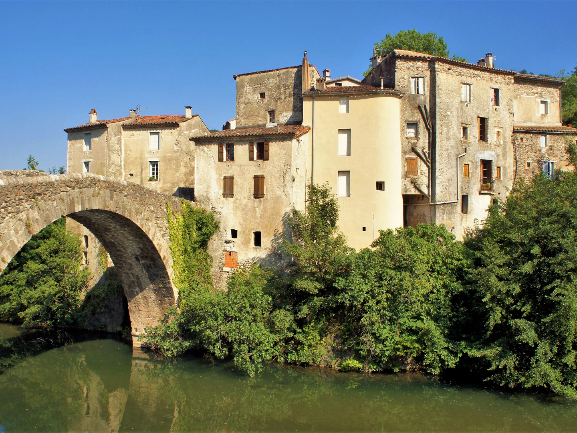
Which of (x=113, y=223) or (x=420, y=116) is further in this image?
(x=420, y=116)

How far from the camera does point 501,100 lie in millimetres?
24159

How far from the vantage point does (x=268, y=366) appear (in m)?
18.3

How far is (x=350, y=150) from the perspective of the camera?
71.6 ft

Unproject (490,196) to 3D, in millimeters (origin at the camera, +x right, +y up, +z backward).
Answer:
(10751, 1079, -24006)

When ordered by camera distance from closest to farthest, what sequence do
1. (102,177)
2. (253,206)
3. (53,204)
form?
(53,204)
(102,177)
(253,206)

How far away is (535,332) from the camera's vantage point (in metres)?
14.5

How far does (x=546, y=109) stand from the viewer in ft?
86.7

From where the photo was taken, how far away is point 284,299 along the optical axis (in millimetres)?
19188

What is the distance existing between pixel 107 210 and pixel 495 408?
48.2ft

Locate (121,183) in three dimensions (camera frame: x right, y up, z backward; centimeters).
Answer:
(-638, 126, -1695)

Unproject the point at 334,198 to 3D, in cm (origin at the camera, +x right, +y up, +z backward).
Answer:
(216, 85, -2095)

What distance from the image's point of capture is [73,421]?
14.8 metres

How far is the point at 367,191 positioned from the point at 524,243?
7839 mm

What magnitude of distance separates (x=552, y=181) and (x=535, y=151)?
8.68 m

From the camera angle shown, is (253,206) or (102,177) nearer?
(102,177)

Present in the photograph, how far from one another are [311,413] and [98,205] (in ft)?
33.4

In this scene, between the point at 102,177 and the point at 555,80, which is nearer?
the point at 102,177

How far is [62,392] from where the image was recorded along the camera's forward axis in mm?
16937

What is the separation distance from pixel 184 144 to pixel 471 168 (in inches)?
648

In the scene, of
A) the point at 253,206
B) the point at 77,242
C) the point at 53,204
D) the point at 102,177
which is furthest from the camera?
the point at 77,242

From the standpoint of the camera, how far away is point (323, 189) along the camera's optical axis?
2049 centimetres

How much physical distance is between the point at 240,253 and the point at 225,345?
4455 millimetres
